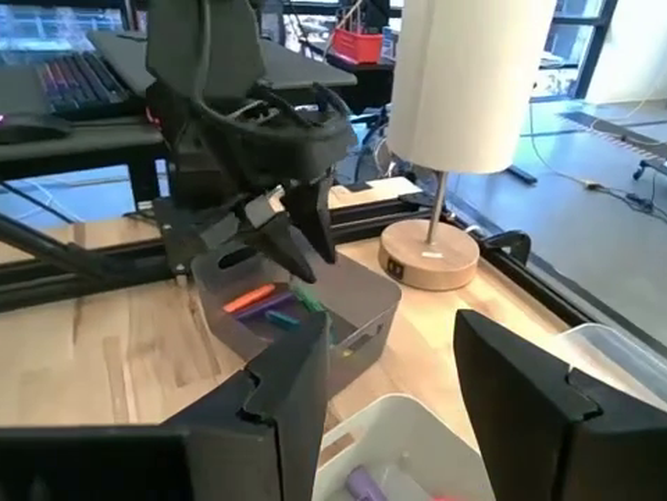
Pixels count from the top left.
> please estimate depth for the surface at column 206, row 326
Approximately 0.520 m.
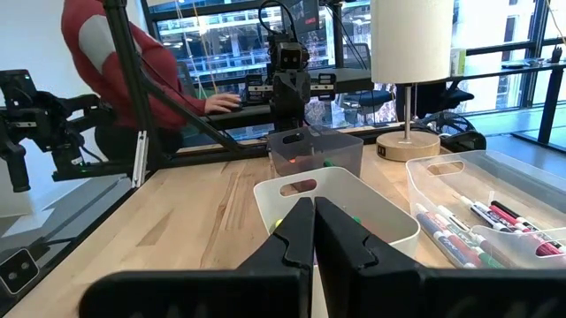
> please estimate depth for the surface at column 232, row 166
Approximately 0.731 m.
